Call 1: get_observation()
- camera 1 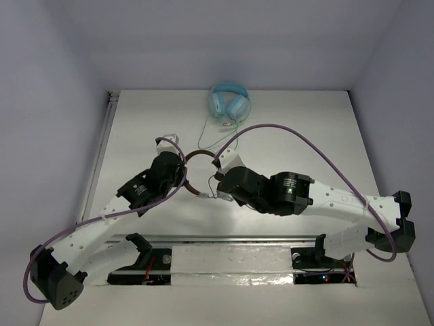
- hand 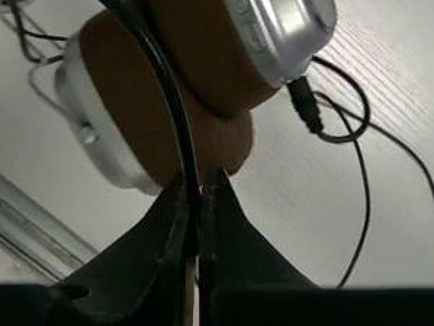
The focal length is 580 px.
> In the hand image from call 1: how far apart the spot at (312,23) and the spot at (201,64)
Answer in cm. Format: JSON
{"value_cm": 3.7}
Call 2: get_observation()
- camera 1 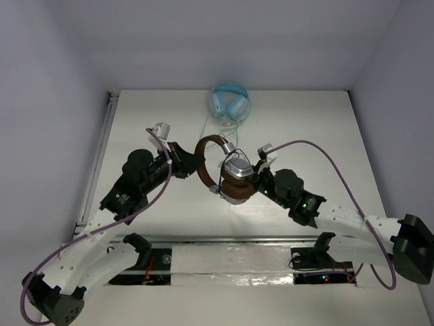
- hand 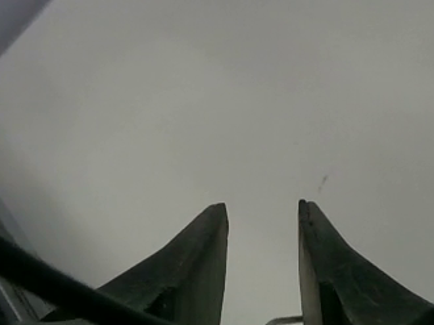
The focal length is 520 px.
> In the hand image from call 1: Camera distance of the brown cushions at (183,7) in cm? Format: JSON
{"value_cm": 17.0}
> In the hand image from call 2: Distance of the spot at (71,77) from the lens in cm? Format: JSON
{"value_cm": 52.9}
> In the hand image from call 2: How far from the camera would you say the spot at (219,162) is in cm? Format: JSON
{"value_cm": 39.6}
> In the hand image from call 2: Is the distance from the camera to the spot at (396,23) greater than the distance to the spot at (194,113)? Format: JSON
{"value": false}
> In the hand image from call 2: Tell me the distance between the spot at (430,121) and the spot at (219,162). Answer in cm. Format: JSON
{"value_cm": 15.6}
